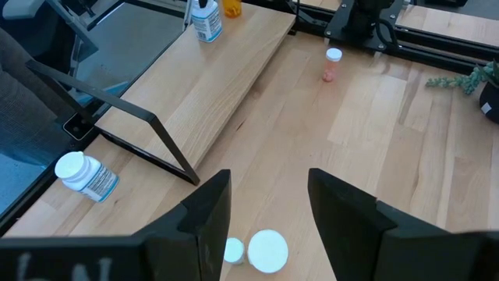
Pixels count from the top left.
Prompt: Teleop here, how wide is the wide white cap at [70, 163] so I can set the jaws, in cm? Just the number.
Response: 3.7

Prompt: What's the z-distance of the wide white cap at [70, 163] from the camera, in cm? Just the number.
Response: 34.0

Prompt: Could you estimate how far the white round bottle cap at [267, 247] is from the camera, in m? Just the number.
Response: 0.284

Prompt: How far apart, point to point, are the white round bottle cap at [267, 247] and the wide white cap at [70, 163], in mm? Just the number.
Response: 284

